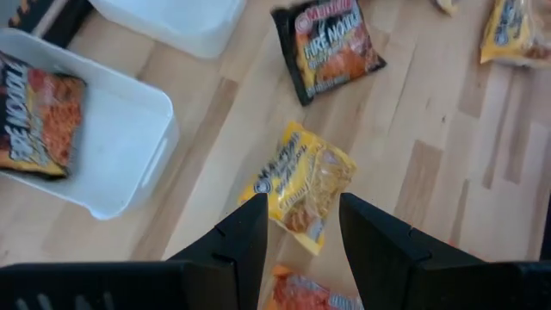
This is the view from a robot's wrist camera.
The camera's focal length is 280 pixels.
the depth at the yellow Maruchan packet seen at (300,185) (inches)?
=> 13.3 inches
Tool tip moves 6 inches along its heading. Still short of the dark Fire Noodle packet seen at (329,47) afterwards?
=> Yes
What's the sideways correction so the jaws line up with the dark Fire Noodle packet seen at (329,47) (inches)?
=> Right 2.2 inches
